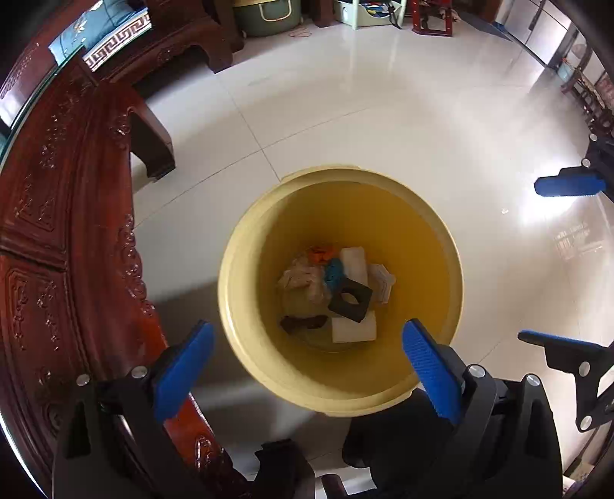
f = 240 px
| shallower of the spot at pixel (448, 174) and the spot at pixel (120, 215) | spot at pixel (120, 215) |
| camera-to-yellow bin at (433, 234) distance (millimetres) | 261 |
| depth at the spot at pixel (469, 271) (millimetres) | 496 |
